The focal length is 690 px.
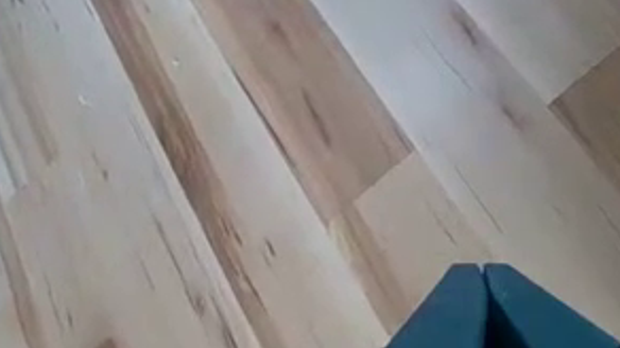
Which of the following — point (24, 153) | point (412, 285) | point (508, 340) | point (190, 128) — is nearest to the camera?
point (508, 340)

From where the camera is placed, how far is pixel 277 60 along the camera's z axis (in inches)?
11.22

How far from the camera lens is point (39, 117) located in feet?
1.158

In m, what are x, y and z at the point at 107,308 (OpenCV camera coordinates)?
(-0.081, 0.055, 0.299)

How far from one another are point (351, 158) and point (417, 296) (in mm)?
58

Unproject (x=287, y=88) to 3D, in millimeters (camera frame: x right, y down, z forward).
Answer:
(-8, -34, 278)

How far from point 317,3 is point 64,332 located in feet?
0.568

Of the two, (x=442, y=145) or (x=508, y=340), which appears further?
(x=442, y=145)

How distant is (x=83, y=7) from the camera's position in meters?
0.358

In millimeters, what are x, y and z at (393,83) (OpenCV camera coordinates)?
(31, -33, 253)

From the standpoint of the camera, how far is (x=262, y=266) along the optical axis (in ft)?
0.865

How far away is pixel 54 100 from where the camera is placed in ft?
1.149

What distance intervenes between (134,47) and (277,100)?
88 millimetres

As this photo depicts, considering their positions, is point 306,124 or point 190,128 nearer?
point 306,124

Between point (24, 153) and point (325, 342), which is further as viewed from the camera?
point (24, 153)

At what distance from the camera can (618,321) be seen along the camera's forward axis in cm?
19.1

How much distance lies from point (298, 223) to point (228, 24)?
3.89 inches

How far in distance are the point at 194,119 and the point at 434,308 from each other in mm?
226

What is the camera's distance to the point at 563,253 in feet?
0.672

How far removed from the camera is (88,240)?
0.314m

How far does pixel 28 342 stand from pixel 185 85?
12.9 cm

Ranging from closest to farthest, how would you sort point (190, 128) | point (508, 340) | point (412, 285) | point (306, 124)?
1. point (508, 340)
2. point (412, 285)
3. point (306, 124)
4. point (190, 128)

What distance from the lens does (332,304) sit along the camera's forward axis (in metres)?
0.244
